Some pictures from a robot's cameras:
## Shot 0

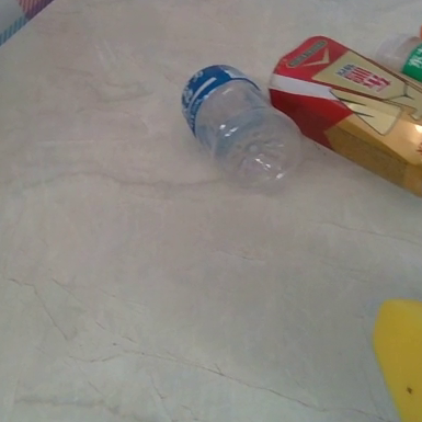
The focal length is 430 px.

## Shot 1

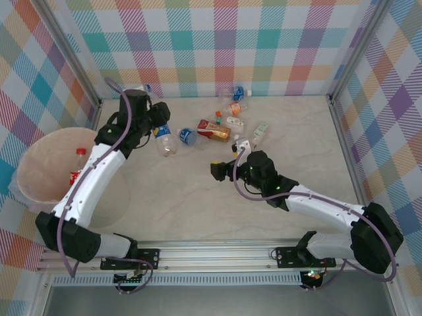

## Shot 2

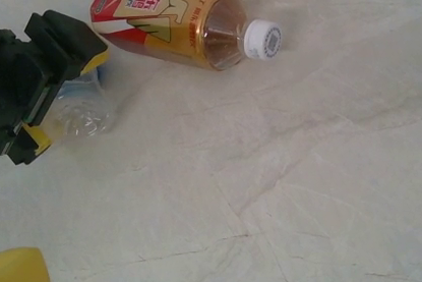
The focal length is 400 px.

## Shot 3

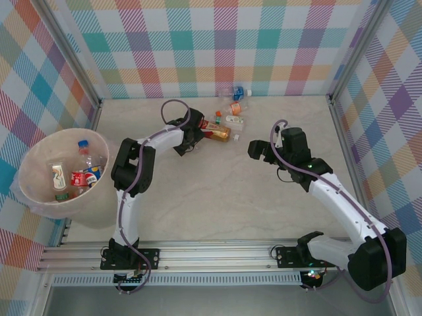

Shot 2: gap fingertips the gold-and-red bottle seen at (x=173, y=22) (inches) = 10.1
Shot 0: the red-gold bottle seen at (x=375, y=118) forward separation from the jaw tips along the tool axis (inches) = 7.8
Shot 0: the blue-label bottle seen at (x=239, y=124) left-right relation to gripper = right
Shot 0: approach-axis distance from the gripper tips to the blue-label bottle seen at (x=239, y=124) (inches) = 7.9
